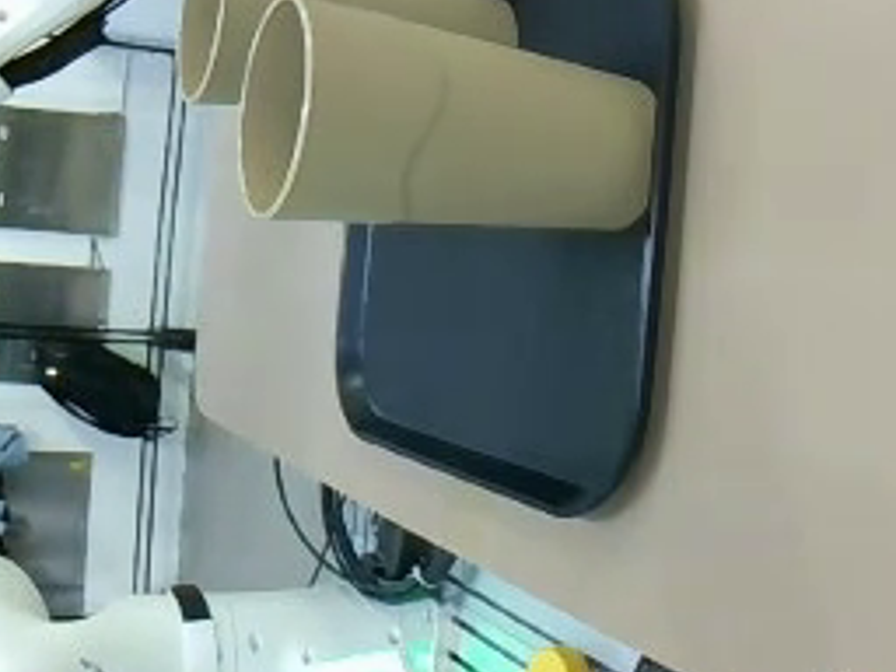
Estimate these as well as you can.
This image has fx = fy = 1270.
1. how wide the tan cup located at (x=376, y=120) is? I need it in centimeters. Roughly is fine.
It measures about 7 centimeters.
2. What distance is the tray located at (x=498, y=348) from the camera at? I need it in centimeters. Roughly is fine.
I'd say 63 centimeters.
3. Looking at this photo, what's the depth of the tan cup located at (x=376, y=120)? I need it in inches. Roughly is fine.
That's 17 inches.
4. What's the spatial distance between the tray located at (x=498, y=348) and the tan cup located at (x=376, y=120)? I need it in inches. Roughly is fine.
I'd say 8 inches.
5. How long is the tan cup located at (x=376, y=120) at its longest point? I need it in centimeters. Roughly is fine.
It measures roughly 17 centimeters.
